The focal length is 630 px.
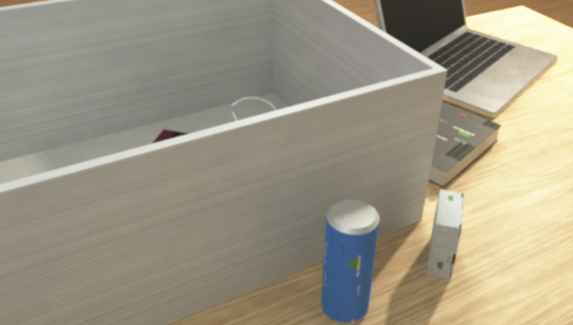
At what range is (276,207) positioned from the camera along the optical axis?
0.68 meters

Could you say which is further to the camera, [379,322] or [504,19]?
[504,19]

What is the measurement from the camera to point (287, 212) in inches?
27.08

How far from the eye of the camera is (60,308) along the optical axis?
60.0 cm

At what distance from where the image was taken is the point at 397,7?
44.82 inches

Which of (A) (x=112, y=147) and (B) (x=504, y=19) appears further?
(B) (x=504, y=19)

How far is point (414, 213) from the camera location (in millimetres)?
812

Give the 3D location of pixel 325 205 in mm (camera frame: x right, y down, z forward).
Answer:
(44, 49, 714)

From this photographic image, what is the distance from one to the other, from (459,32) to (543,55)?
0.591ft

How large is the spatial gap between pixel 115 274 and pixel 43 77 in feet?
1.28

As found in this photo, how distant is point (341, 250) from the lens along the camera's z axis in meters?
0.62

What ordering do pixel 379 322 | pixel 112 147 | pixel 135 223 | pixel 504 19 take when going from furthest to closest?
pixel 504 19 → pixel 112 147 → pixel 379 322 → pixel 135 223

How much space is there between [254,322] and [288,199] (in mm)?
137

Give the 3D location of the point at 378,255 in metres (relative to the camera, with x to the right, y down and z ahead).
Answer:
(0.113, 0.113, 0.773)

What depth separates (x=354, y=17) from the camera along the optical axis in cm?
82.2

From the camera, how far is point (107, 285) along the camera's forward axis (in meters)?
0.61

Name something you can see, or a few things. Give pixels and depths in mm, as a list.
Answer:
- box (445, 233): 704 mm
- laptop (444, 35): 1269 mm
- can (349, 260): 628 mm

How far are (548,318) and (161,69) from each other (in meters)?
0.64
